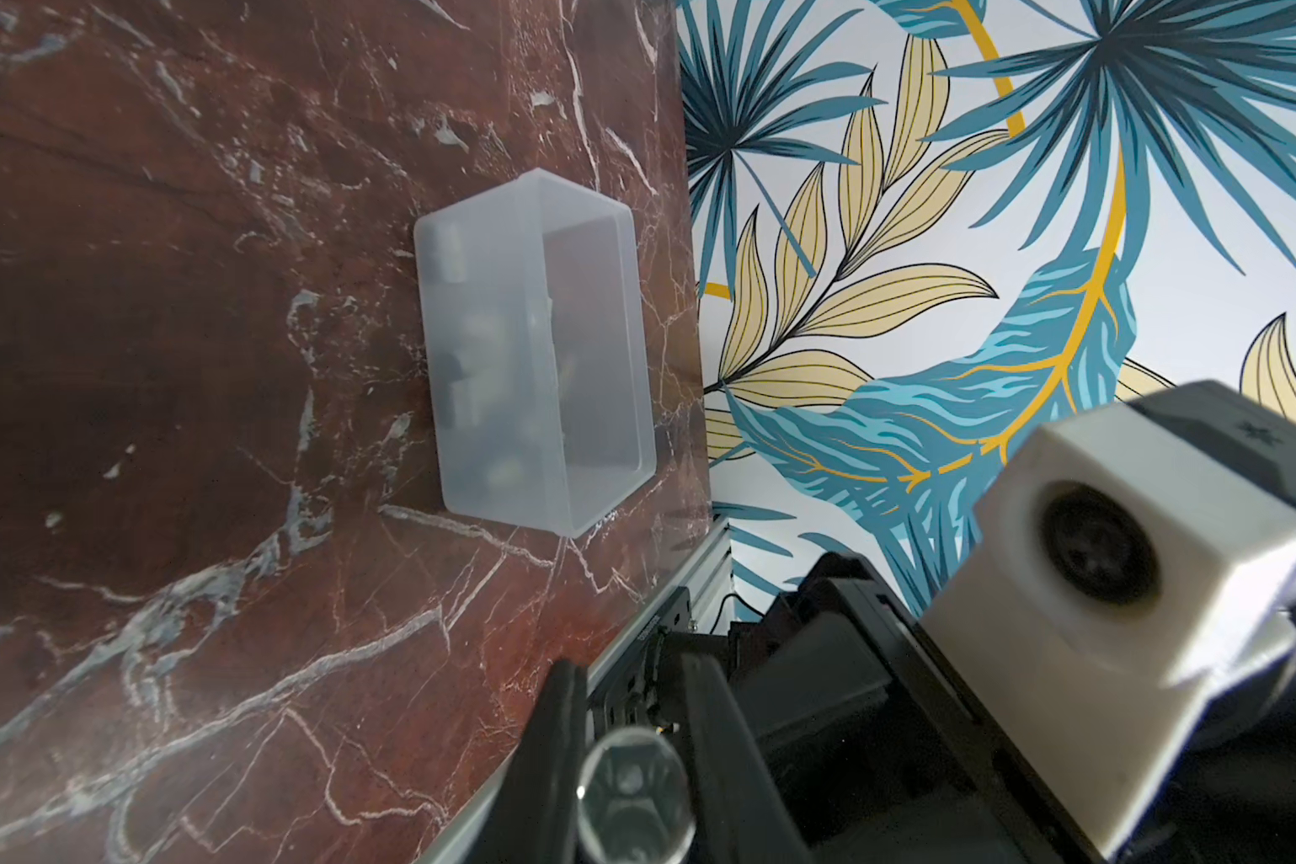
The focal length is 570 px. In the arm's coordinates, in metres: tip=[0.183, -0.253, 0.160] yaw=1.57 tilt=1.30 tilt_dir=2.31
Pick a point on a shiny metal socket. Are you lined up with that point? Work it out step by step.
Shiny metal socket: at (632, 797)
Spot straight below the gripper: (94, 622)
Gap right in the image ≈ -0.027 m (as if seen from straight overhead; perspective puts the point's pixel right of the landing spot)
Gap up in the image ≈ -0.005 m
Image right, in the arm's axes = (cos(yaw), sin(yaw)) = (cos(1.57), sin(1.57)) = (0.001, 1.000)
Image up, in the arm's axes = (-sin(yaw), cos(yaw)) = (-1.000, 0.001)
Move = gap right × image right + gap up × image up = -0.027 × (0.001, 1.000) + (-0.005) × (-1.000, 0.001) = (0.005, -0.027) m
Goal = tip + move = (0.183, -0.253) + (0.005, -0.027) = (0.188, -0.280) m
Length of the move = √(0.005² + (-0.027)²) = 0.027 m
Lined up (within 0.02 m)? 0.027 ≥ 0.02, so no
